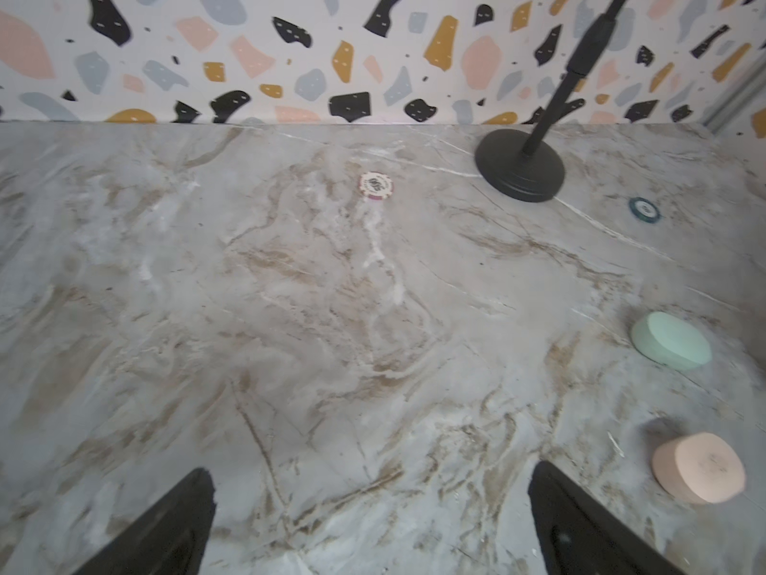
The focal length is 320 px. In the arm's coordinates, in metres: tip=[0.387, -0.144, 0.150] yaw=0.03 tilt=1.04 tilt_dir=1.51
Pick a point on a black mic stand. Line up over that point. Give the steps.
Black mic stand: at (521, 166)
Spot straight below the gripper: (335, 508)
Gap right in the image ≈ 0.210 m
Gap up in the image ≈ 0.332 m
Image right, in the arm's axes = (cos(yaw), sin(yaw)) = (cos(0.03), sin(0.03)) = (1.000, 0.030)
Image up, in the arm's axes = (-sin(yaw), cos(yaw)) = (-0.030, 1.000)
Move = gap right * image right + gap up * image up = 0.210 * (1.000, 0.030) + 0.332 * (-0.030, 1.000) = (0.200, 0.338) m
Target = tip + move = (0.387, -0.144) + (0.200, 0.338) = (0.587, 0.194) m
Distance to move = sqrt(0.200^2 + 0.338^2) = 0.393 m
Lined up to begin with (within 0.02 m)? 0.393 >= 0.02, so no
